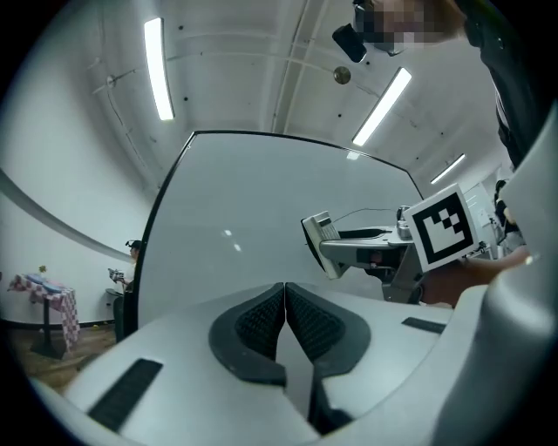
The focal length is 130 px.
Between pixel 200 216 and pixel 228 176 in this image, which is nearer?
pixel 200 216

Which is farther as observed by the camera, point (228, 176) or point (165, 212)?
point (228, 176)

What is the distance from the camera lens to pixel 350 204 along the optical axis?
397 millimetres

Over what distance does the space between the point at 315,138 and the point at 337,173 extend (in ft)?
8.45

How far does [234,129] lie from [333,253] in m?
2.72

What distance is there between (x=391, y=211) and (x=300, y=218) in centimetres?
40.2

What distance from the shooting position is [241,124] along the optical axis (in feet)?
6.56

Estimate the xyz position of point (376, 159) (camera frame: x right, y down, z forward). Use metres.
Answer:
(0.520, -0.330, 0.592)

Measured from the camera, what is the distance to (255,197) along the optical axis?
0.34m

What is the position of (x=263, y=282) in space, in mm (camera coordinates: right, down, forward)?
(-37, 130, 252)

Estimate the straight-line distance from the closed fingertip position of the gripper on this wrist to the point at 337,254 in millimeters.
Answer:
86

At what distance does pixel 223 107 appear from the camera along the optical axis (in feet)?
5.48

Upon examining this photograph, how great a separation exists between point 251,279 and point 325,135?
304.0 centimetres

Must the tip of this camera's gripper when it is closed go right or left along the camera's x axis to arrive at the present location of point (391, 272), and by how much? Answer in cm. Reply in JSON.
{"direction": "right", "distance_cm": 12.0}

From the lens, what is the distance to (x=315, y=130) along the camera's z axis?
2290 millimetres

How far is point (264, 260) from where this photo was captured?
0.897ft

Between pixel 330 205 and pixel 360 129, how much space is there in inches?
78.45

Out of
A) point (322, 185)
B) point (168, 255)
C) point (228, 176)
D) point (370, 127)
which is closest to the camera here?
point (168, 255)

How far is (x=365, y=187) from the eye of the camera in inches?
17.93

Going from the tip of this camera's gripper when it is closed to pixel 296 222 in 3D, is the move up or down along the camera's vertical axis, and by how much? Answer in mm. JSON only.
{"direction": "up", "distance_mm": 46}

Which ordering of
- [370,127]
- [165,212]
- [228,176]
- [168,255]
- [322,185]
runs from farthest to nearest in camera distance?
[370,127], [322,185], [228,176], [165,212], [168,255]

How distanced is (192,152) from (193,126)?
239.3cm

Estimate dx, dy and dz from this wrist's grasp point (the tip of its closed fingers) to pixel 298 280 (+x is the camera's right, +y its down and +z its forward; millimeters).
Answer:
(29, 78, 158)

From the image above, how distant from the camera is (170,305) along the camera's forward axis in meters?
0.19

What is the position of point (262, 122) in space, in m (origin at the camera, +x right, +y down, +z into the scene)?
(-0.320, -1.673, 1.934)

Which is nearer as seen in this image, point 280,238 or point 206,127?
point 280,238

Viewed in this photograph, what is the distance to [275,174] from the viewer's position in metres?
0.39
